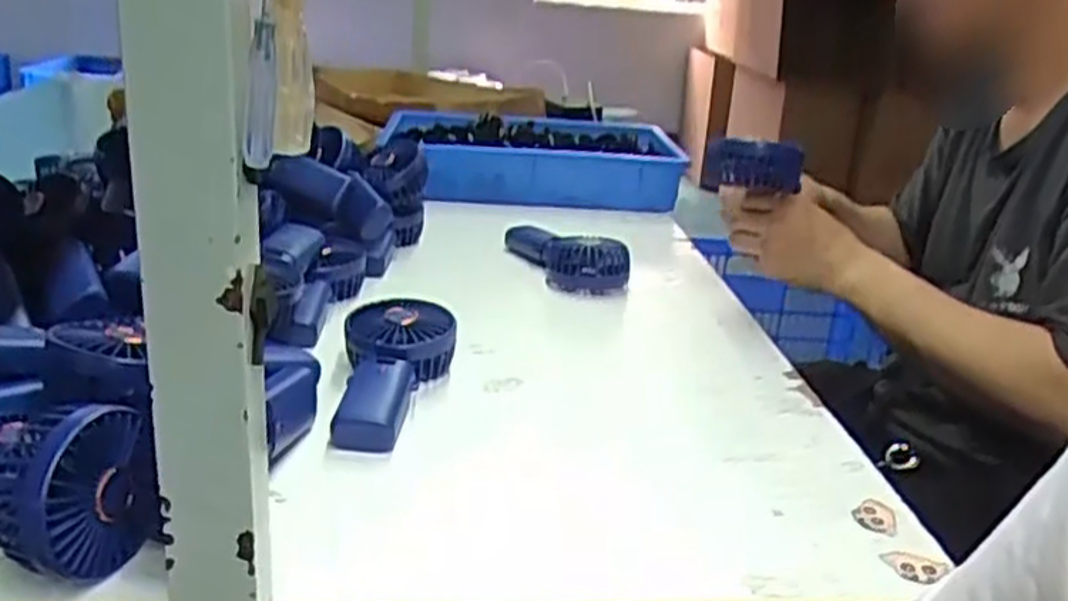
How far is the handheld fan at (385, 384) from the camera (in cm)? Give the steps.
Edge pixels: (388, 298), (388, 453)
Actual size ≈ 11.9 cm
Size in the image = 453 - 298 = 155 px
Focal length ≈ 910 px
Distance from the camera = focal length * actual size / size in the image = 910 * 11.9 / 155 = 69.9 cm
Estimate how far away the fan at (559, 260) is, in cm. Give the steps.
Edge pixels: (506, 248), (630, 268)
Actual size ≈ 14.5 cm
Size in the image = sqrt((630 - 506)^2 + (268 - 248)^2) = 126 px
Distance from the camera = focal length * actual size / size in the image = 910 * 14.5 / 126 = 104.7 cm
